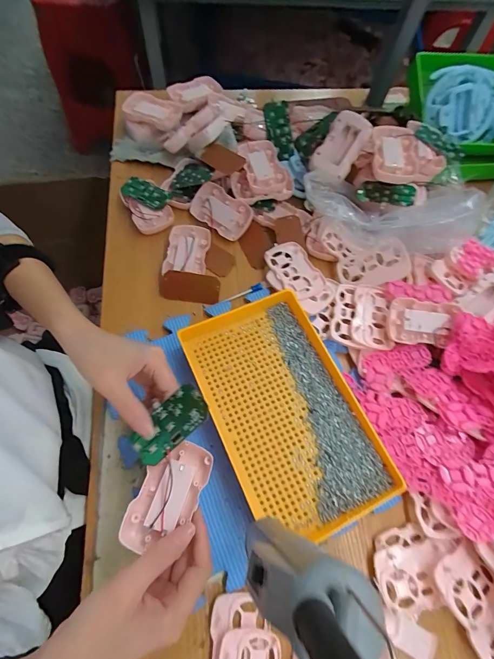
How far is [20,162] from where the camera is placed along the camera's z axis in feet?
4.582

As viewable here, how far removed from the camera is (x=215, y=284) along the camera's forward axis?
425 millimetres

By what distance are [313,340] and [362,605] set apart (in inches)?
10.48

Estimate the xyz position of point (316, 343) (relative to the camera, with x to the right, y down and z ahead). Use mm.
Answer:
(82, 16, 388)

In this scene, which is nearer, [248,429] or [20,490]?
[20,490]

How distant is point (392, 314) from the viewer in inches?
15.88

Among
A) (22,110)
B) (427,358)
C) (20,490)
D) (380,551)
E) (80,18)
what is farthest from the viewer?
(22,110)

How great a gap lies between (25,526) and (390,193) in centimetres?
53.9

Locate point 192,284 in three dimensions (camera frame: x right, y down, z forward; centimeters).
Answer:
(-7.1, -5.9, 42.6)

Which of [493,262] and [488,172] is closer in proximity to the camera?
[493,262]

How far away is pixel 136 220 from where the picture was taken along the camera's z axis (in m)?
0.462

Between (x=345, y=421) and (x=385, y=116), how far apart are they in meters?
0.447

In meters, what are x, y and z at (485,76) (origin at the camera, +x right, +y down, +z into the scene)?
(0.341, -0.362, 0.470)

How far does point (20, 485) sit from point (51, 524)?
0.045 m

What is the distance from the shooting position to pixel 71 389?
38.7 cm

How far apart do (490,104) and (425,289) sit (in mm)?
332

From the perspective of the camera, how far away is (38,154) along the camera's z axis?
1427 mm

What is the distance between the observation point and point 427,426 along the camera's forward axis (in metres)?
0.362

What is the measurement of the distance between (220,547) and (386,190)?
18.69 inches

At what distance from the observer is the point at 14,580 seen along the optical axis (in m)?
0.286

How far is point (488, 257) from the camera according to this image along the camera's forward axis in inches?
18.09

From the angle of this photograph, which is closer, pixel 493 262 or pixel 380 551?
pixel 380 551

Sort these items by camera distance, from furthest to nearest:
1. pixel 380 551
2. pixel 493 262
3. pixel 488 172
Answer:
pixel 488 172
pixel 493 262
pixel 380 551
